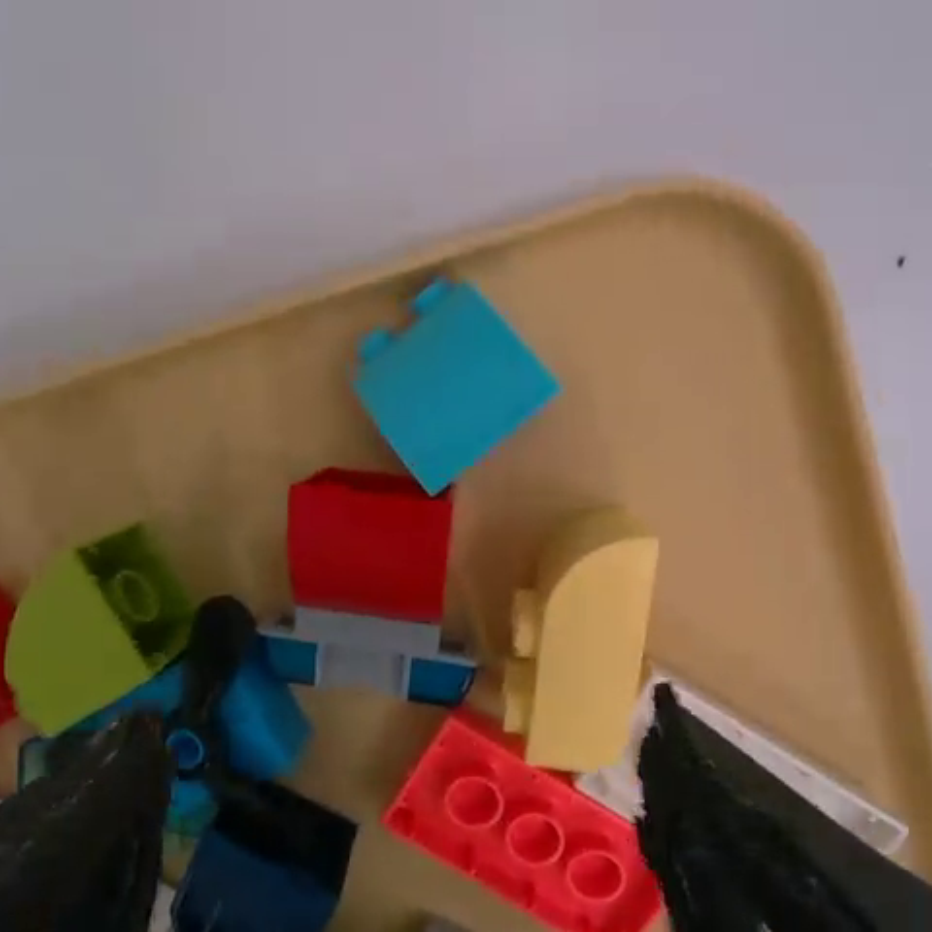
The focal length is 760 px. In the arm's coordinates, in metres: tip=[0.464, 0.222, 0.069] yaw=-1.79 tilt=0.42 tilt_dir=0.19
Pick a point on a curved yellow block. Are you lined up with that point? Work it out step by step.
Curved yellow block: pixel (595, 641)
Going straight down, the gripper lands at: (463, 590)
Error right in the picture: about 0.028 m
Error up in the picture: about -0.002 m
Picture right, in the arm's axes = (cos(yaw), sin(yaw)) = (cos(-1.79), sin(-1.79)) = (-0.217, -0.976)
Picture up, in the arm's axes = (-sin(yaw), cos(yaw)) = (0.976, -0.217)
Move = error right * picture right + error up * picture up = 0.028 * (-0.217, -0.976) + (-0.002) * (0.976, -0.217) = (-0.008, -0.027) m
Target = tip + move = (0.464, 0.222) + (-0.008, -0.027) = (0.456, 0.195) m
Distance to move = sqrt((-0.008)^2 + (-0.027)^2) = 0.028 m
Lined up (within 0.02 m)? 0.028 >= 0.02, so no
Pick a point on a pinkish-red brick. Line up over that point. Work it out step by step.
Pinkish-red brick: pixel (527, 826)
Going straight down, the gripper lands at: (463, 590)
Error right in the picture: about 0.015 m
Error up in the picture: about -0.053 m
Picture right, in the arm's axes = (cos(yaw), sin(yaw)) = (cos(-1.79), sin(-1.79)) = (-0.217, -0.976)
Picture up, in the arm's axes = (-sin(yaw), cos(yaw)) = (0.976, -0.217)
Move = error right * picture right + error up * picture up = 0.015 * (-0.217, -0.976) + (-0.053) * (0.976, -0.217) = (-0.055, -0.003) m
Target = tip + move = (0.464, 0.222) + (-0.055, -0.003) = (0.409, 0.219) m
Distance to move = sqrt((-0.055)^2 + (-0.003)^2) = 0.055 m
Already lined up (within 0.02 m)? 0.055 >= 0.02, so no
